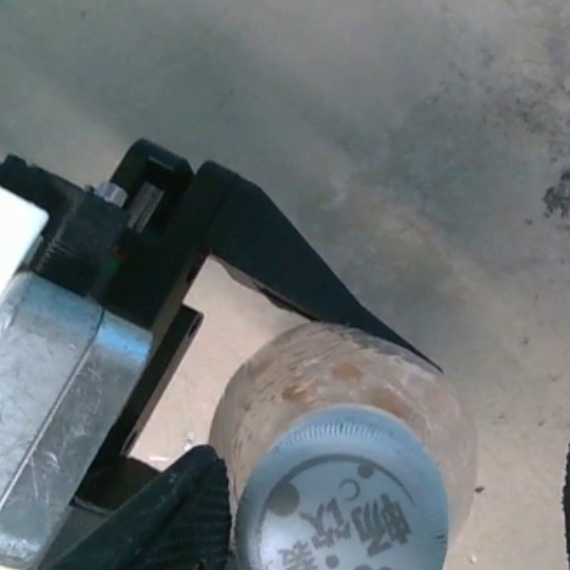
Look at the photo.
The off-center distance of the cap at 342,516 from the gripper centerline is 8 mm left.
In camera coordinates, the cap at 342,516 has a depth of 96 mm.
